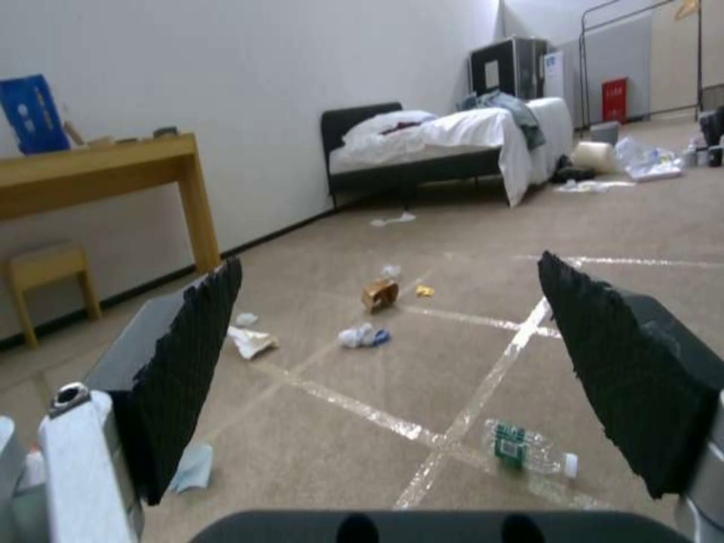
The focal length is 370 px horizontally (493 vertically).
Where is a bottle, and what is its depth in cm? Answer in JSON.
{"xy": [524, 449], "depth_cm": 73.8}
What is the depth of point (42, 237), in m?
2.309
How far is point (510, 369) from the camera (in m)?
1.045
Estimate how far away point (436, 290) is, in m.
1.655
